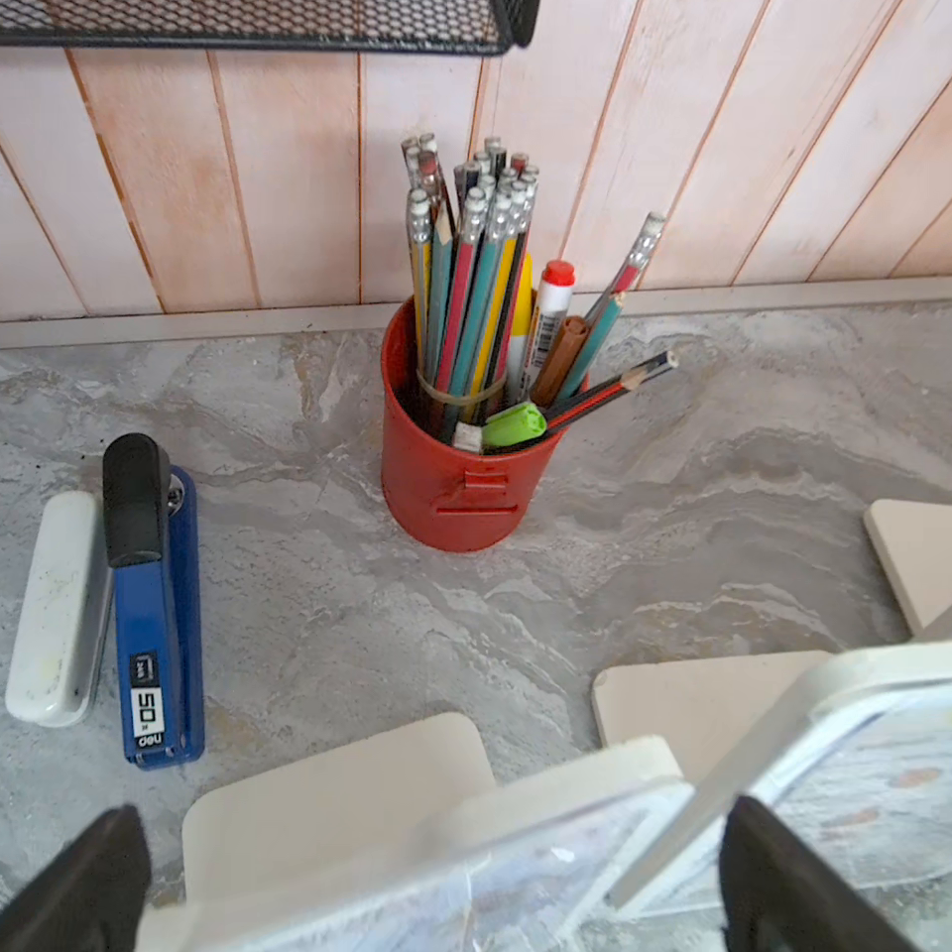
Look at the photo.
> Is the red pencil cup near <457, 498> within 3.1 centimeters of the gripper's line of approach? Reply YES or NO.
NO.
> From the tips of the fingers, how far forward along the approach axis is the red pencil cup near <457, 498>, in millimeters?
207
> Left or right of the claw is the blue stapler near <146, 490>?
left
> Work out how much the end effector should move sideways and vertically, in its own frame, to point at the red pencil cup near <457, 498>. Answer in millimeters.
right by 13, down by 71
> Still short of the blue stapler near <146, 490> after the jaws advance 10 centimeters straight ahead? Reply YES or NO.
YES.
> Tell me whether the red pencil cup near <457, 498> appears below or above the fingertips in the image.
Above.
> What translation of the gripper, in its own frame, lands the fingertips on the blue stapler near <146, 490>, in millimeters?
left by 137, down by 73, forward by 217
